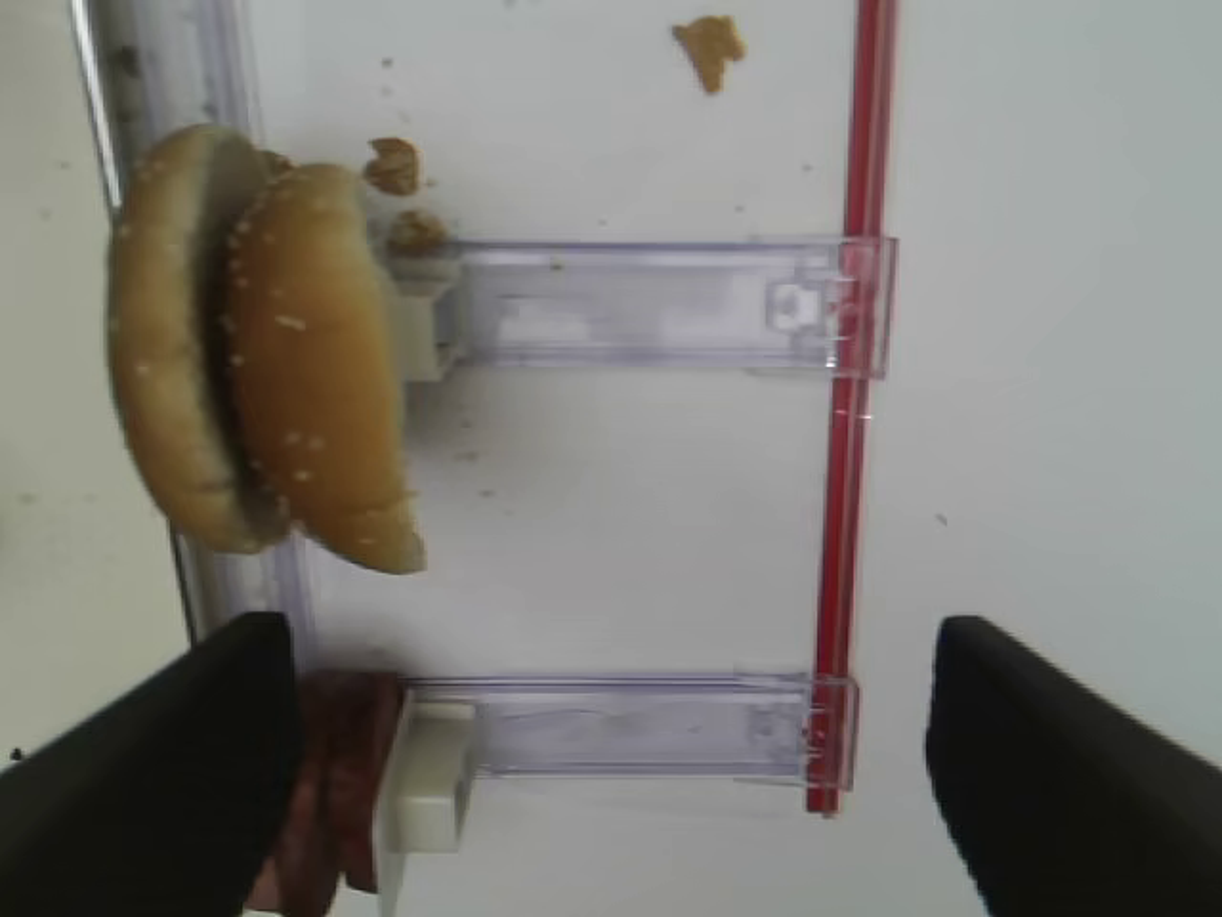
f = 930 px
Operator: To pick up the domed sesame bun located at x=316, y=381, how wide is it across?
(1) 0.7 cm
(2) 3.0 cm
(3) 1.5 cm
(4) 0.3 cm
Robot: 2
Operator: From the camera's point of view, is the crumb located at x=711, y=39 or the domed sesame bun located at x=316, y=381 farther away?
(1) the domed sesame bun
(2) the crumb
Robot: 2
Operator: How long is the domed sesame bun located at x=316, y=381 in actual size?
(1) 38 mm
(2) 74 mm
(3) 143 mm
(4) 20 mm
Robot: 2
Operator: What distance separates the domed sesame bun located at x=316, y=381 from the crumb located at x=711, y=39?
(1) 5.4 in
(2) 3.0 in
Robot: 1
